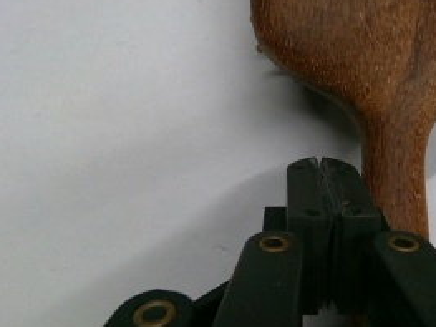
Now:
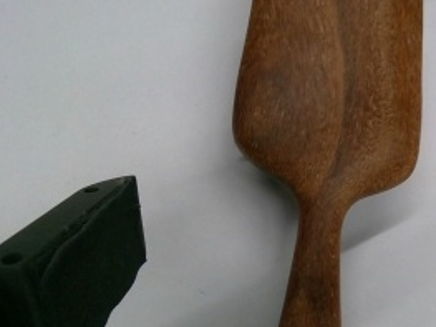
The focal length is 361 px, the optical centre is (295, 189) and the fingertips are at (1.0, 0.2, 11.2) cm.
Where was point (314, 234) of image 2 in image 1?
[389, 167]
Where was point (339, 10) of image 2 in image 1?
out of view
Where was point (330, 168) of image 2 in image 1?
[407, 66]
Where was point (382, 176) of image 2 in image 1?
out of view
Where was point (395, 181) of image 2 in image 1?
out of view
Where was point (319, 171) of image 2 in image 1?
[390, 73]
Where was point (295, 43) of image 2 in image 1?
out of view
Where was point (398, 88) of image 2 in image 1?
out of view
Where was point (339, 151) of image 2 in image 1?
[417, 39]
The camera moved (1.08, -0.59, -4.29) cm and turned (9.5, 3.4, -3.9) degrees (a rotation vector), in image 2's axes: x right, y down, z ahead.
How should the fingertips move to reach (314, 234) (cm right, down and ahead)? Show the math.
Match in image 1: (389, 167)
Lens distortion: small
With the camera's turn undone = (389, 167) rotated by (-9.5, -3.4, 3.9) degrees = (366, 233)
Disparity in x = 366 - 314 = 52 px
Pixels from centre = 366 - 295 = 71 px
Depth = (focal length * move right - pixels from centre * move ahead) / disparity = (361 * 1.08 - 71 * (-4.29)) / 52 = (389.88 - (-304.59)) / 52 = 694.47 / 52 = 13.4 cm
Right of the camera = (x - centre x) * depth / focal length = (314 - 295) * 13.4 / 361 = 0.7 cm
Down from the camera = (y - centre y) * depth / focal length = (234 - 189) * 13.4 / 361 = 1.7 cm
Offset = (right, down, depth) - fingertips = (0.7, 1.7, 13.4) - (1.0, 0.2, 11.2) = (-0.3, 1.5, 2.2) cm
Between the fingers? no
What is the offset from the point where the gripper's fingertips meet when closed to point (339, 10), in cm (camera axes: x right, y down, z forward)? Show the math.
Match in image 1: out of view, so can't triangulate
Depth: about 15.7 cm
Right of the camera = (x - centre x) * depth / focal length = (339 - 295) * 15.7 / 361 = 1.9 cm
Down from the camera = (y - centre y) * depth / focal length = (10 - 189) * 15.7 / 361 = -7.8 cm
Offset = (right, down, depth) - fingertips = (1.9, -7.8, 15.7) - (1.0, 0.2, 11.2) = (0.9, -8.0, 4.5) cm
Between the fingers? no
